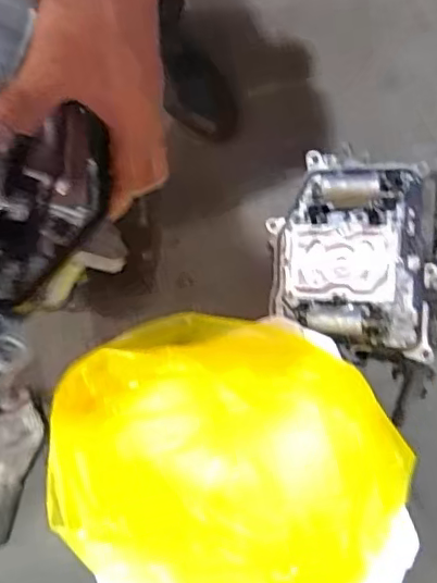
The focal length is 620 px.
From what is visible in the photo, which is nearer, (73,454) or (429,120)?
(73,454)

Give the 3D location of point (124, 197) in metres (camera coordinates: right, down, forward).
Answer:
(-0.058, -0.058, 0.390)

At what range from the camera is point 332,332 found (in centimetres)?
70.6

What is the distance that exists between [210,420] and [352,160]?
0.369 metres

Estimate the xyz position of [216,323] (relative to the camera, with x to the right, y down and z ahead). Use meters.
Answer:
(-0.001, 0.034, 0.656)

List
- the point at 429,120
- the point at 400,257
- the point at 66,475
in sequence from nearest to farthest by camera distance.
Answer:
the point at 66,475, the point at 400,257, the point at 429,120

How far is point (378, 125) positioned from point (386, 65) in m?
0.107

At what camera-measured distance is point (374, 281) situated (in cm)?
71.8

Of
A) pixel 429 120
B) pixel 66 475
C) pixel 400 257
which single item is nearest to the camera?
pixel 66 475

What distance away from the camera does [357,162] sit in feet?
2.558

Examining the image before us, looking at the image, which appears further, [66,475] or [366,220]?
[366,220]

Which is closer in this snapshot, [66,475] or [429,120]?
[66,475]

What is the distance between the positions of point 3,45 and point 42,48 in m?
0.057

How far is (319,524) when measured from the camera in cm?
61.4

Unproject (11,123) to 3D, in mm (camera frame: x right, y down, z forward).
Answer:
(-105, -85, 326)

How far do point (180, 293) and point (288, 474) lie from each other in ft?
1.042

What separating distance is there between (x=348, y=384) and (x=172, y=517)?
0.777ft

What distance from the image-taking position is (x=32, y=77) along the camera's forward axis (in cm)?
32.6

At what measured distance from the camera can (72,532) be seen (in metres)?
0.597

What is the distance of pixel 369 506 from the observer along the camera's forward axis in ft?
1.901

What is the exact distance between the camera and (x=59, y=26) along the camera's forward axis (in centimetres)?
32.3

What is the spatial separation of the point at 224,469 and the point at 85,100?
0.579m

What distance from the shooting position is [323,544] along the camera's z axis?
23.24 inches
